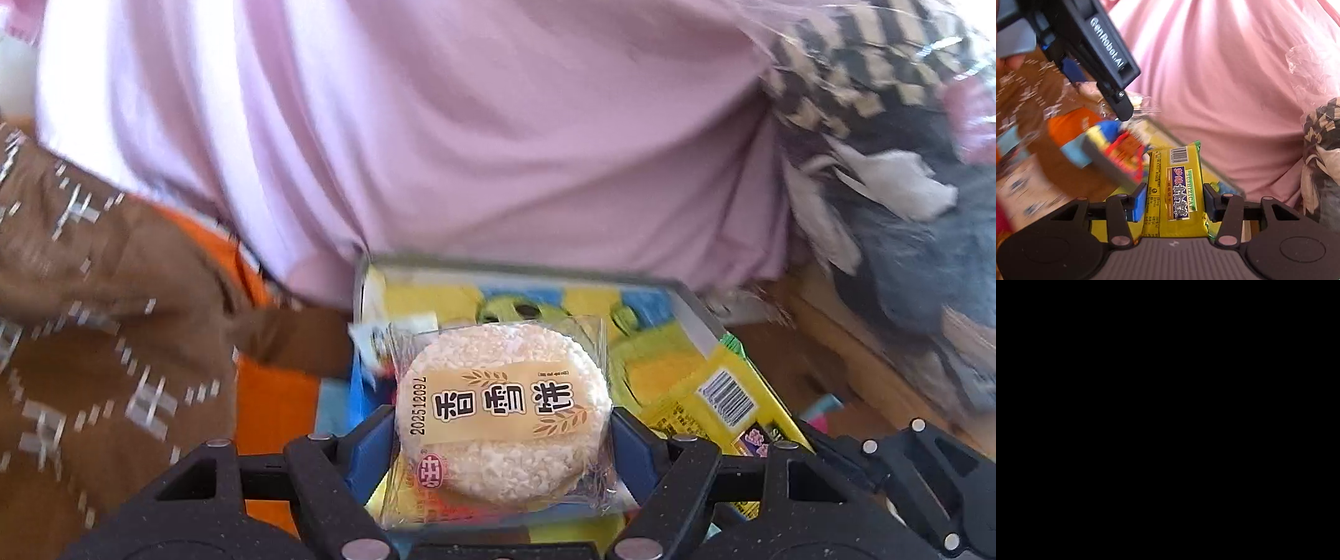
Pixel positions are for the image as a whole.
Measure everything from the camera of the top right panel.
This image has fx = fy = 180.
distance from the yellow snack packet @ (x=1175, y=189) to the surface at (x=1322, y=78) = 18.2 inches
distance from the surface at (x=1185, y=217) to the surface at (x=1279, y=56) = 22.6 inches
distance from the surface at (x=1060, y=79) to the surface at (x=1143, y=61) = 10.1 inches
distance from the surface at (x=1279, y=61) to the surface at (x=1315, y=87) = 6.6 inches
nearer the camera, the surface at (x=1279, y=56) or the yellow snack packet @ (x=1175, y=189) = The yellow snack packet @ (x=1175, y=189)
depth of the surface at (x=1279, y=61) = 18.0 inches
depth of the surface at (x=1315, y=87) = 13.2 inches
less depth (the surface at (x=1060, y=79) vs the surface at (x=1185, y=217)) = The surface at (x=1185, y=217)
